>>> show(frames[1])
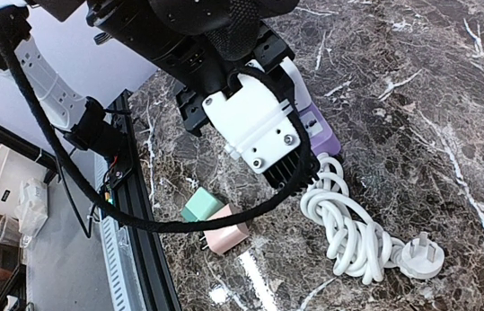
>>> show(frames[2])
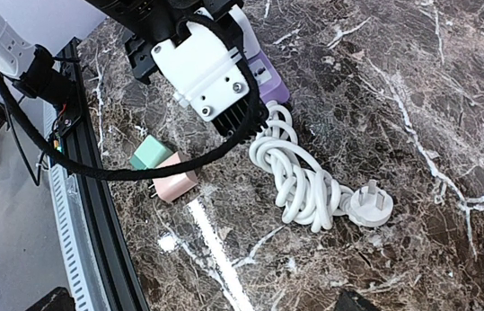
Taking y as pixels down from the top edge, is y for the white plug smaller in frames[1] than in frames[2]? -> No.
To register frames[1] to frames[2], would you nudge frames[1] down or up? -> Up.
